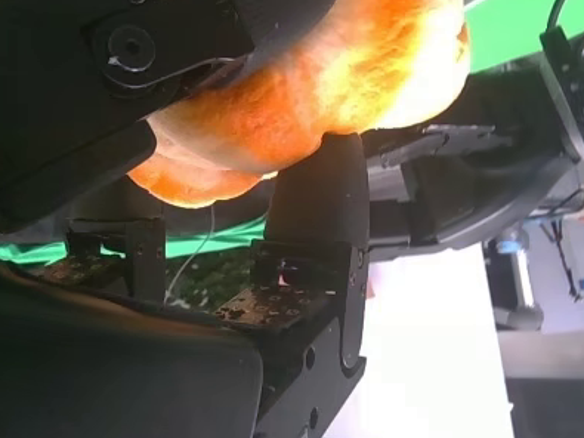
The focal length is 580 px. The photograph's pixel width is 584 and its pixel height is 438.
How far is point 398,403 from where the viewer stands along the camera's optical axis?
7.843ft

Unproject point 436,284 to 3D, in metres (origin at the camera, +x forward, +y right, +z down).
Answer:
(2.234, 0.550, 0.249)

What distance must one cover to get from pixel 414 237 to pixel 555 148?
0.203ft

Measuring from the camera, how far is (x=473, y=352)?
2.159 meters

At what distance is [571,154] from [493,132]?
29 mm

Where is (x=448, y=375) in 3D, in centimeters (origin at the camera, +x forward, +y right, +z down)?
(222.9, 59.1, 58.9)

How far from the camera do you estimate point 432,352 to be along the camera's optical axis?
7.446ft

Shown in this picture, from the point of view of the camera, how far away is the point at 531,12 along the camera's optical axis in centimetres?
49.7

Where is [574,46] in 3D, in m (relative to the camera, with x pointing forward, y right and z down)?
(0.207, 0.102, -0.062)

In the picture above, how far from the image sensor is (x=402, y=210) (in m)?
0.238

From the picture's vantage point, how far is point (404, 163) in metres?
0.233

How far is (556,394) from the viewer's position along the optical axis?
12.102 ft

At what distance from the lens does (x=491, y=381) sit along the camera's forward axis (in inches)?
83.53

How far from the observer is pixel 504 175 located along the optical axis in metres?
0.219
